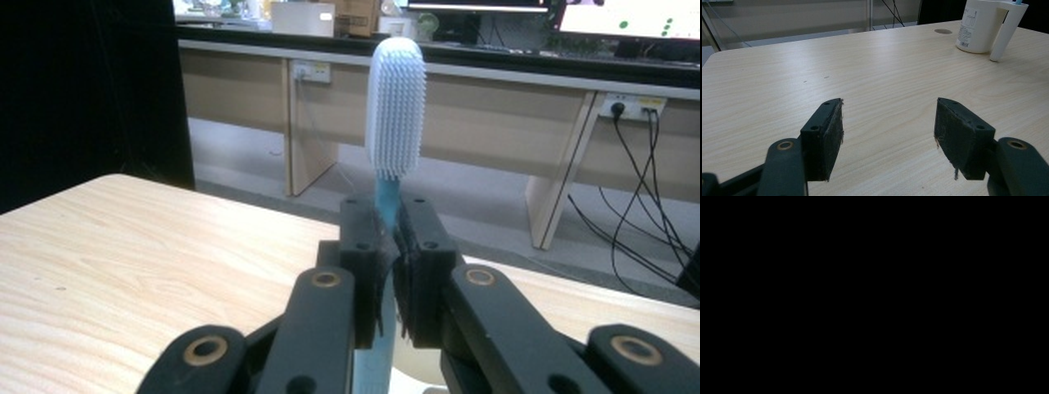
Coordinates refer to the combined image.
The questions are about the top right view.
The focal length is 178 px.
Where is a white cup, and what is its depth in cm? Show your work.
Location: (980, 25)
Endpoints: (963, 16), (1014, 33)
Apparent size = √((1014 − 963)² + (33 − 16)²) = 54 px
Real size ≈ 9.5 cm
Depth = focal length × real size / apparent size = 178 × 9.5 / 54 = 31.3 cm
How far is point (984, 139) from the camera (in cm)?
6.8
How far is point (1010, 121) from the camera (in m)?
0.206
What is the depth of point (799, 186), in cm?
4.9
